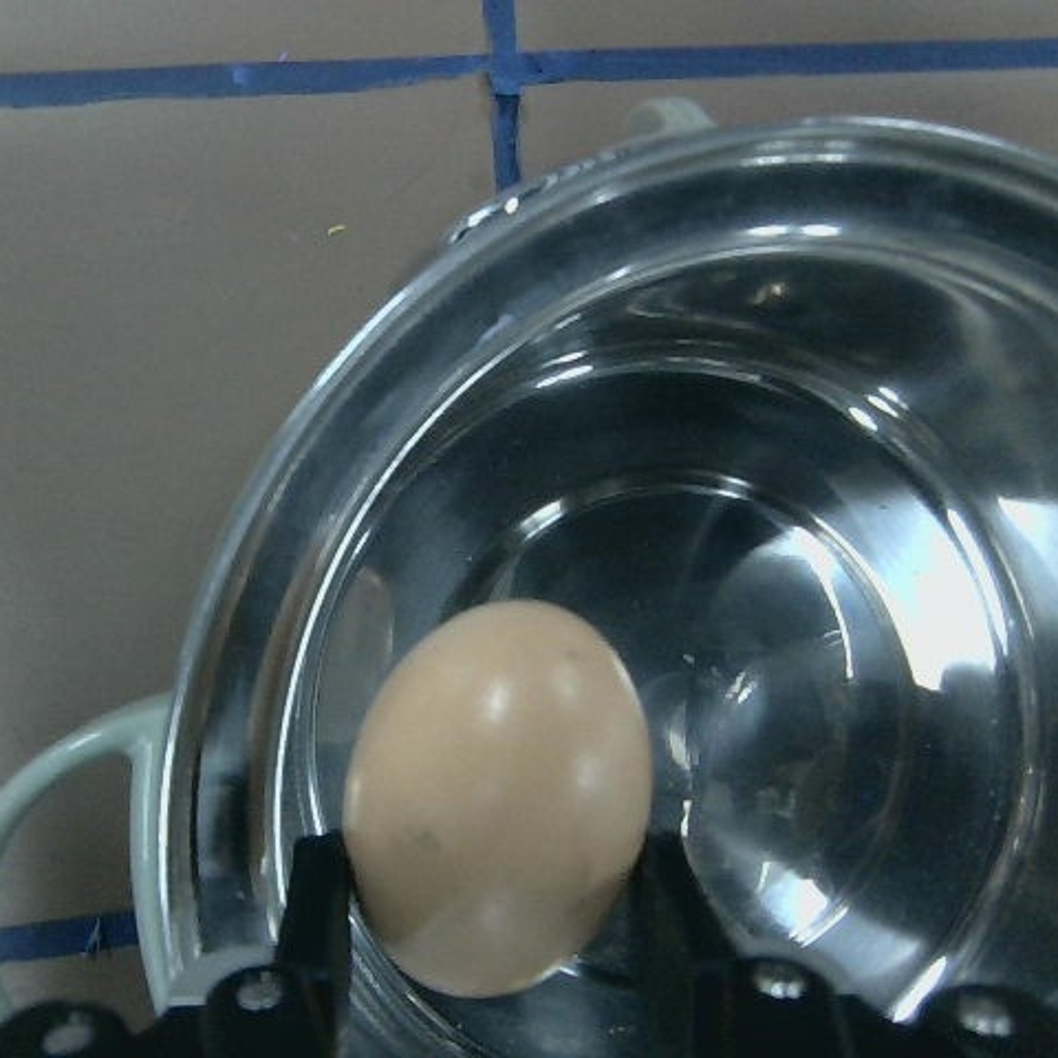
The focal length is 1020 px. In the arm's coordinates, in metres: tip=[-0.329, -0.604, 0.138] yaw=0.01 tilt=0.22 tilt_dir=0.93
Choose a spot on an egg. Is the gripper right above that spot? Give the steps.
Egg: pixel (499, 799)
Spot straight below the gripper: (486, 899)
Offset right in the picture ≈ -0.002 m
Offset up in the picture ≈ 0.019 m
Picture right, in the arm's axes = (cos(yaw), sin(yaw)) = (cos(0.01), sin(0.01)) = (1.000, 0.010)
Picture up, in the arm's axes = (-sin(yaw), cos(yaw)) = (-0.010, 1.000)
Move = offset right × picture right + offset up × picture up = -0.002 × (1.000, 0.010) + 0.019 × (-0.010, 1.000) = (-0.002, 0.019) m
Target = tip + move = (-0.329, -0.604) + (-0.002, 0.019) = (-0.331, -0.585) m
Distance to move = √((-0.002)² + 0.019²) = 0.019 m
Lined up (within 0.02 m)? 0.019 < 0.02, so yes
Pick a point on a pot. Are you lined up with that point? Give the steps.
Pot: pixel (933, 397)
Spot straight below the gripper: (486, 899)
Offset right in the picture ≈ 0.122 m
Offset up in the picture ≈ 0.092 m
Picture right, in the arm's axes = (cos(yaw), sin(yaw)) = (cos(0.01), sin(0.01)) = (1.000, 0.010)
Picture up, in the arm's axes = (-sin(yaw), cos(yaw)) = (-0.010, 1.000)
Move = offset right × picture right + offset up × picture up = 0.122 × (1.000, 0.010) + 0.092 × (-0.010, 1.000) = (0.121, 0.093) m
Target = tip + move = (-0.329, -0.604) + (0.121, 0.093) = (-0.208, -0.511) m
Distance to move = √(0.121² + 0.093²) = 0.153 m
Lined up (within 0.02 m)? 0.153 ≥ 0.02, so no
